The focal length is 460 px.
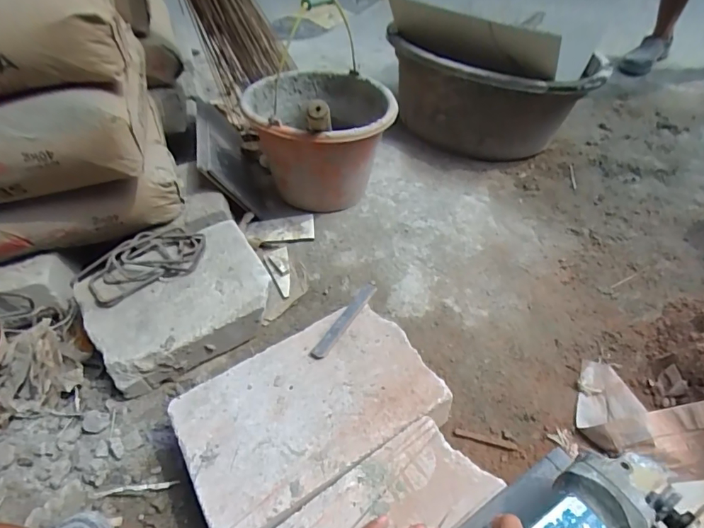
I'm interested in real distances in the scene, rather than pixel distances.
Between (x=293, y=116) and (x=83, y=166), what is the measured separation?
424mm

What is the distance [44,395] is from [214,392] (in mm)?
256

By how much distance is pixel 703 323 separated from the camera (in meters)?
0.658

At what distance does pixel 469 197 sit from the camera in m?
0.991

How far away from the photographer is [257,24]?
865 mm

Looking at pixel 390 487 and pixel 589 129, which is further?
pixel 589 129

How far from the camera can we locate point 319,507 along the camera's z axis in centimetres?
48.1

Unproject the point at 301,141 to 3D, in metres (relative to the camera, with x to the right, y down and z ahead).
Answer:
(-0.083, -0.200, 0.744)

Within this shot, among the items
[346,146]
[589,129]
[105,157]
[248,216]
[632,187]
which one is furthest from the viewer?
[589,129]

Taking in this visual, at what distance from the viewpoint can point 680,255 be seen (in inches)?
35.38

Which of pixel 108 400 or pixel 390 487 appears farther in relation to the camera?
pixel 108 400

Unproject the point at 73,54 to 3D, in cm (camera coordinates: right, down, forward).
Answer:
(-36.1, -27.2, 59.2)

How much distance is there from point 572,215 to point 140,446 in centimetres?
92.6

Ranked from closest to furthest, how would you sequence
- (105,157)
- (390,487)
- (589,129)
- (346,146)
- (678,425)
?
(390,487), (678,425), (105,157), (346,146), (589,129)

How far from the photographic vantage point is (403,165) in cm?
104.9

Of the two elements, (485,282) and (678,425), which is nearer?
(678,425)

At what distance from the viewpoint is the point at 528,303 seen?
78.3 centimetres

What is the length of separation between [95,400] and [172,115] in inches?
24.93

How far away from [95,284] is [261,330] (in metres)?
0.259

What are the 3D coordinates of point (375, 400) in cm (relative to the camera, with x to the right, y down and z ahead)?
(2.9, 16.8, 56.1)

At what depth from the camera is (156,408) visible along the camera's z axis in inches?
25.58

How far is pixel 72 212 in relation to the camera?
691mm

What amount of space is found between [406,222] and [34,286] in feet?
2.070
